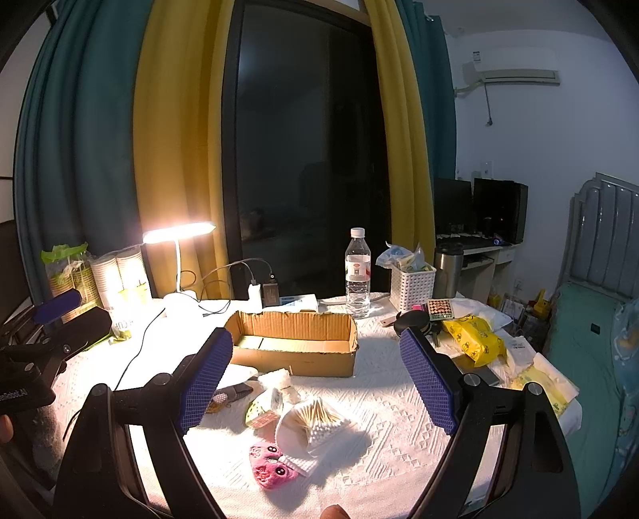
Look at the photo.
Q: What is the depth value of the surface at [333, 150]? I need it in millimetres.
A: 1071
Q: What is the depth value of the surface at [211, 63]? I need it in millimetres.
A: 535
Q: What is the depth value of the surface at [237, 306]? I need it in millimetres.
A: 681
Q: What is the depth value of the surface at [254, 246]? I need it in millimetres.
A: 1026
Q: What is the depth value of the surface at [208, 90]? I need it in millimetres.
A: 601
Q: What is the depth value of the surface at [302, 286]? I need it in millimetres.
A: 1152
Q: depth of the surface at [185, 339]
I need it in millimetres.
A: 508
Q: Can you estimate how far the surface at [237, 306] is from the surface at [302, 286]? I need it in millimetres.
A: 499
